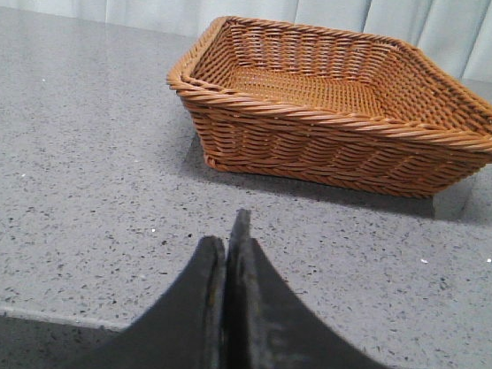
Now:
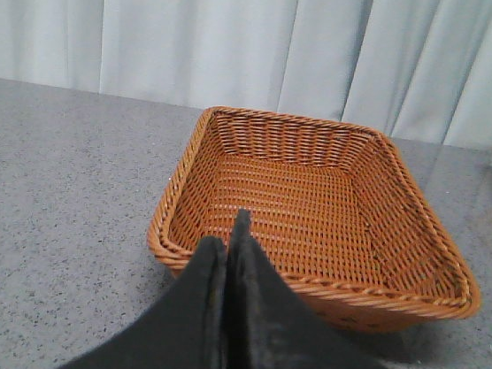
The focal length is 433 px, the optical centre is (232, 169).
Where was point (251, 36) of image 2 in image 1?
out of view
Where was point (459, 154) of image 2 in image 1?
[480, 85]
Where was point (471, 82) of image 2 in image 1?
out of view
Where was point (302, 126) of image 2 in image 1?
[320, 37]
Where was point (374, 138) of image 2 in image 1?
[397, 46]
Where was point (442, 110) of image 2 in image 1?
[462, 41]
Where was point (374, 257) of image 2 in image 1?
hidden
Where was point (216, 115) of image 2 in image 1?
[229, 24]
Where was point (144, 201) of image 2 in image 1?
[157, 96]
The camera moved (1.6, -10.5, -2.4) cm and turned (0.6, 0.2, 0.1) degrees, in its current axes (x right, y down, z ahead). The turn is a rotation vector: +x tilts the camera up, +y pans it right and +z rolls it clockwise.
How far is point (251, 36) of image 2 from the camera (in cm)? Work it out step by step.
Same point in image 1: out of view, so can't triangulate
Estimated depth ≈ 71.8 cm
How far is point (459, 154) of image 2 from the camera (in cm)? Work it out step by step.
Same point in image 1: (480, 85)
Lens distortion: small
Without the rotation = (480, 85) rotated by (-0.6, -0.2, -0.1) degrees = (477, 89)
Shift in y = 89 − 154 = -65 px
Pixels from centre = 89 − 169 = -80 px
Depth = (focal length × move down − pixels from centre × move ahead) / shift = (433 × (-10.5) − (-80) × (-2.4)) / (-65) = (-4546.5 − 192) / (-65) = -4738.5 / (-65) = 72.9 cm
